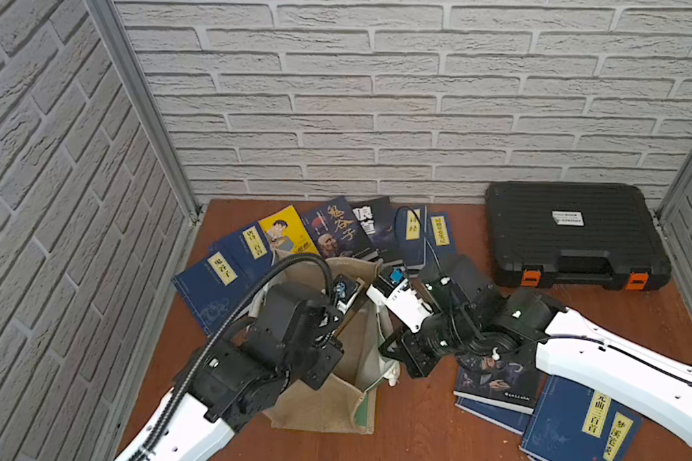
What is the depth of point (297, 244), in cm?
111.9
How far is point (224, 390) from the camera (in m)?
0.471
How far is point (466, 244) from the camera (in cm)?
116.2
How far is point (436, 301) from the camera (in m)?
0.614
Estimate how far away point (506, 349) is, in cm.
53.9
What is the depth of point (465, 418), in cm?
90.4
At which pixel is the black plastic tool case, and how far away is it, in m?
(563, 233), 1.101 m
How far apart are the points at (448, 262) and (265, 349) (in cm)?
22.9
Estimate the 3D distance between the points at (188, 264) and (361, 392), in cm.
64.3
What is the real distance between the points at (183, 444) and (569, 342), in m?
0.385
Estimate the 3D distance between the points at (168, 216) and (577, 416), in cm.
98.6
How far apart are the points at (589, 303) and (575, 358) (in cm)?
60.9
